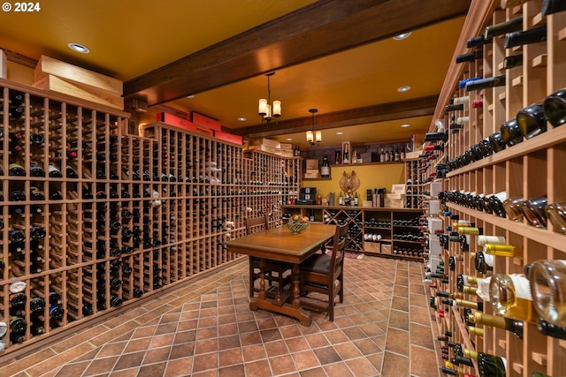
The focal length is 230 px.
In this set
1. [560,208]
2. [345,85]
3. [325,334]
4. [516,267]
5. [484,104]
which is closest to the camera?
[560,208]

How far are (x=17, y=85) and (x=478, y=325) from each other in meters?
3.71

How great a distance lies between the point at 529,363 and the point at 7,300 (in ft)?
11.1

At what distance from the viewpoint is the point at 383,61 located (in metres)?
2.55

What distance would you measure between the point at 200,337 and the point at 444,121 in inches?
120

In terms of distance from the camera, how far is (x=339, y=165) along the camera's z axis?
631 cm

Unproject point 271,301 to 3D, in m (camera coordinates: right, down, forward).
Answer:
(-0.14, 1.36, 2.81)

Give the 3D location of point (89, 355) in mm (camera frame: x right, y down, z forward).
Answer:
(-1714, 1483, 2080)

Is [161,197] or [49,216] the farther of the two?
[161,197]

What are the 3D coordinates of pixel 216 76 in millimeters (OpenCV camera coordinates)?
(-715, -1202, 2510)

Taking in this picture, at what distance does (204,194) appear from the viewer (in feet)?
13.1

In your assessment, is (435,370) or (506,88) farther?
(435,370)

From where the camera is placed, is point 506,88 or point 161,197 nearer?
point 506,88

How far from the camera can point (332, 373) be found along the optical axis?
185cm

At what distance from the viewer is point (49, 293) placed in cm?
227

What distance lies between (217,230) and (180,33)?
121 inches

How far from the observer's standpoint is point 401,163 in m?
5.63

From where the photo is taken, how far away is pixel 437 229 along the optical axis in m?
2.25

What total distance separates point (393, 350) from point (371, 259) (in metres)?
2.98

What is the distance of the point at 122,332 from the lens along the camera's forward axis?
7.93 ft

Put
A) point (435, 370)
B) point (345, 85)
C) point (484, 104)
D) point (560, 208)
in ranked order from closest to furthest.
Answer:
point (560, 208), point (484, 104), point (435, 370), point (345, 85)

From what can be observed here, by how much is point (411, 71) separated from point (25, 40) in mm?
3910

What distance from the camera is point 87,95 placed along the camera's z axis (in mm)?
2596
